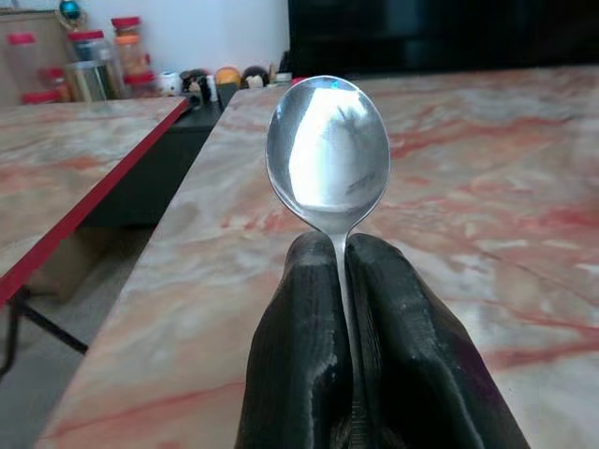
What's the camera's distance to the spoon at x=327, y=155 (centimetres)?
About 12.3 centimetres
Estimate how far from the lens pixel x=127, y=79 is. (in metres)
About 1.271 metres
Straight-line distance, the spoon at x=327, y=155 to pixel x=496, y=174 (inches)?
About 12.8 inches
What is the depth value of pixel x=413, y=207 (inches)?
About 13.4 inches
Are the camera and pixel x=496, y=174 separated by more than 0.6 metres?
No
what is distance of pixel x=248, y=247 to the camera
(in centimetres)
About 30.5 centimetres
